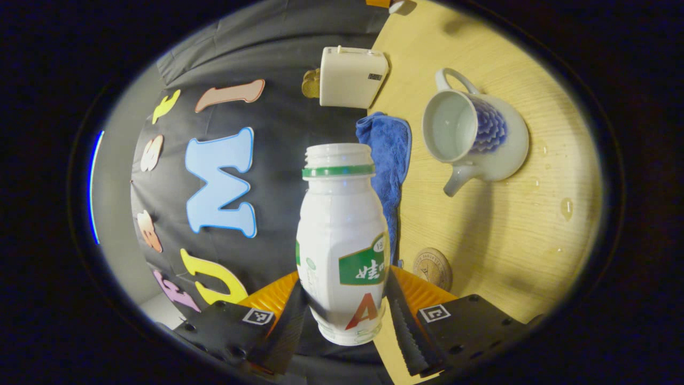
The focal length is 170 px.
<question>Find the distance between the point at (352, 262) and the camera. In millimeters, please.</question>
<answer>Roughly 82 millimeters.</answer>
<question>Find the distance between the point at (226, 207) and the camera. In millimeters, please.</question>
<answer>Roughly 496 millimeters.</answer>
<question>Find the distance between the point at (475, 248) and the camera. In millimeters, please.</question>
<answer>Roughly 151 millimeters.</answer>
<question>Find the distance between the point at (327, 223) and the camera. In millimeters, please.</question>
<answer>Roughly 85 millimeters.</answer>
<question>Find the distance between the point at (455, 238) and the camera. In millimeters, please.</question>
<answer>Roughly 193 millimeters.</answer>
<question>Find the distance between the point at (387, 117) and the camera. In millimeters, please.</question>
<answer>Roughly 359 millimeters.</answer>
